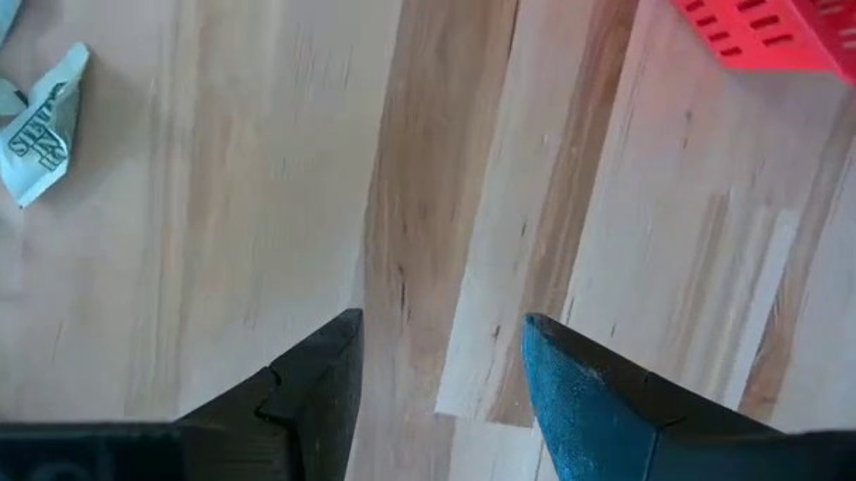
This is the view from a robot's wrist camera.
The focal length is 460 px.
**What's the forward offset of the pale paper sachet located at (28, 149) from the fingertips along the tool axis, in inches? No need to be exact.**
Close to 3 inches.

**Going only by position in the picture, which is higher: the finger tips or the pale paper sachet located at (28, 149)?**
The pale paper sachet located at (28, 149) is higher in the picture.

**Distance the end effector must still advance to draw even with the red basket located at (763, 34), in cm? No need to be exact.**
Looks like 6 centimetres.

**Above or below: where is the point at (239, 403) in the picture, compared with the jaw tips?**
The point at (239, 403) appears below the jaw tips in the picture.

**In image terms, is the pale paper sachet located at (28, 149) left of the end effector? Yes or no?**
yes

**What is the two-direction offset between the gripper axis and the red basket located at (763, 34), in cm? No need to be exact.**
The gripper should go 10 centimetres to the right and 7 centimetres up.

